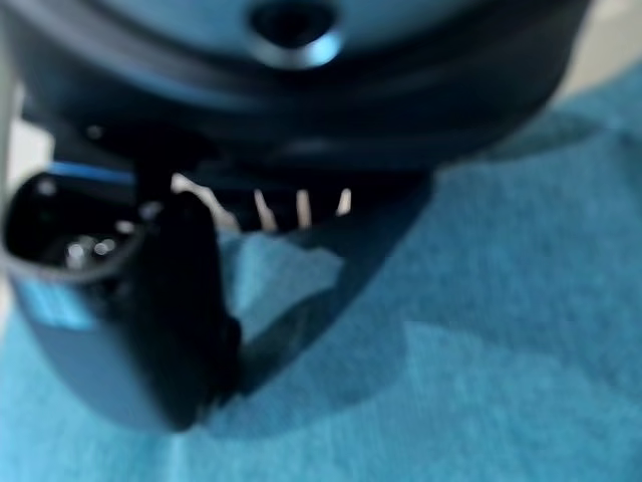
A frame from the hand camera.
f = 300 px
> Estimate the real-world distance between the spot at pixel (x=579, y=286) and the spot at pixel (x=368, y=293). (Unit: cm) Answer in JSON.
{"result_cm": 6.5}
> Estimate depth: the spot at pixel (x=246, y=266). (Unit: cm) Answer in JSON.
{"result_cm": 12.6}
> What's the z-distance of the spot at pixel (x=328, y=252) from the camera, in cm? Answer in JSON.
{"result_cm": 12.7}
